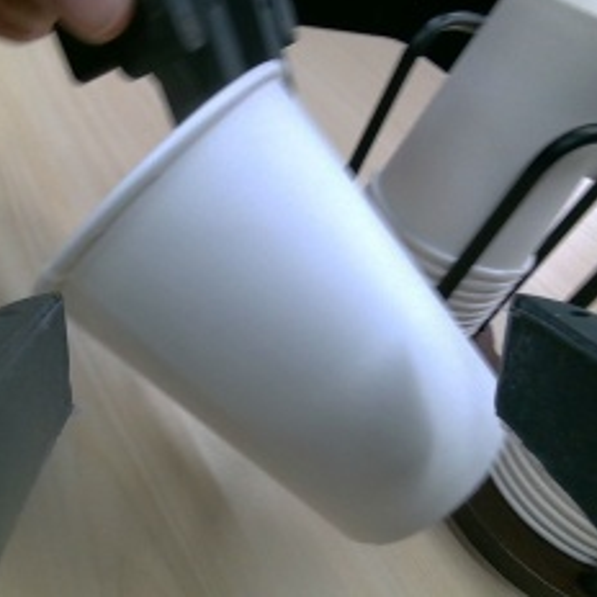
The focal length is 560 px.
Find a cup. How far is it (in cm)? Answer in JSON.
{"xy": [235, 271], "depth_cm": 9.8}
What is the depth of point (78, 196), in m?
0.274
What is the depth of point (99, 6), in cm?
11.0
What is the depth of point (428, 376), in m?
0.098
